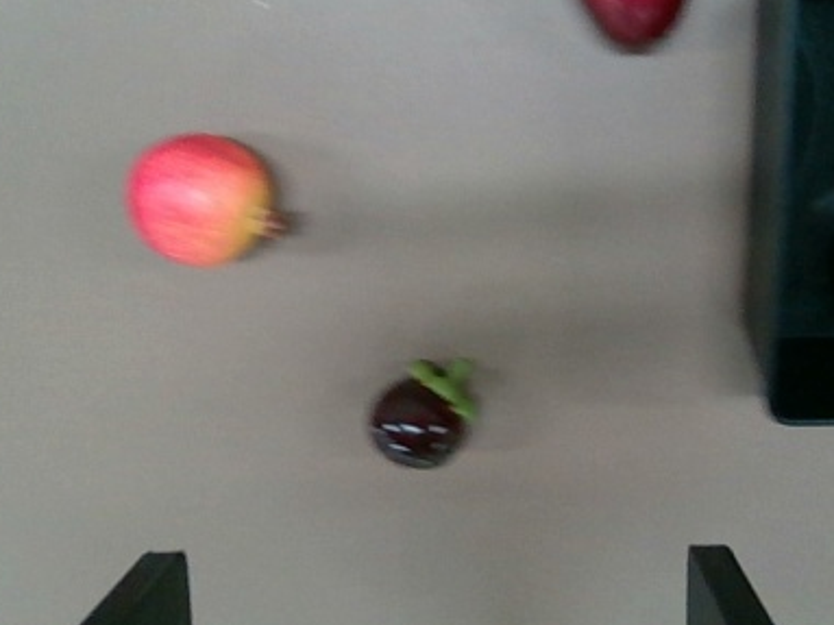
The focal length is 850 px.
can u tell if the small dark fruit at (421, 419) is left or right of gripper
Left
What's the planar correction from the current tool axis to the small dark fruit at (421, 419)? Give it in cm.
Left: 3.6 centimeters; down: 7.1 centimeters
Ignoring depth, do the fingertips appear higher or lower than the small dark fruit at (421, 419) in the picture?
Lower
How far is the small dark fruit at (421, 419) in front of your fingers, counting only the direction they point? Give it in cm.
34.3 centimeters
